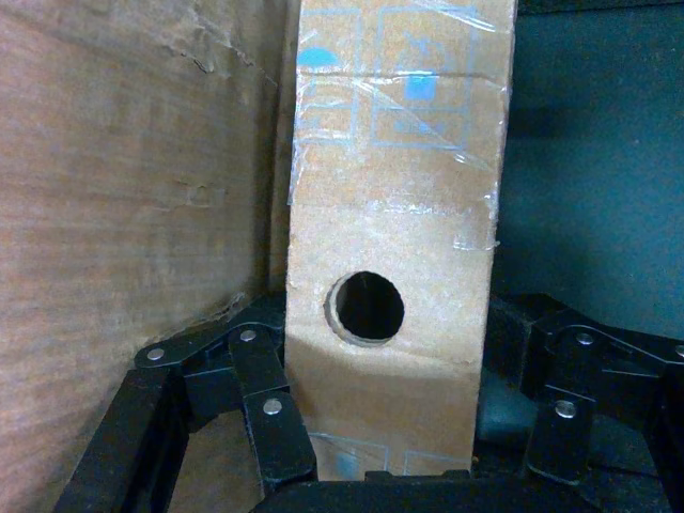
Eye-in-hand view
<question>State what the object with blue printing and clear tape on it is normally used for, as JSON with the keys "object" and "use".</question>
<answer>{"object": "cardboard box", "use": "packing, storing or shipping goods"}</answer>
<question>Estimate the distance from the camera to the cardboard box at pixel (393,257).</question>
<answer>The depth is 11.6 centimeters.</answer>
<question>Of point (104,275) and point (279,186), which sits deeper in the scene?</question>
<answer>I think point (279,186).</answer>
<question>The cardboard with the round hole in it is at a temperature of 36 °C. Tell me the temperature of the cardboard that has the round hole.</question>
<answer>The cardboard with the round hole is at 36 °C.</answer>
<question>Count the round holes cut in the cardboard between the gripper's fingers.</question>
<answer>One round hole</answer>
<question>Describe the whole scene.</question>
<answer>A black gripper has its jointed fingers on either side of a narrow piece of brown cardboard with a round hole, strips of clear tape and faint blue printing. A larger brown cardboard surface fills the left side. A dark teal surface lies on the right.</answer>
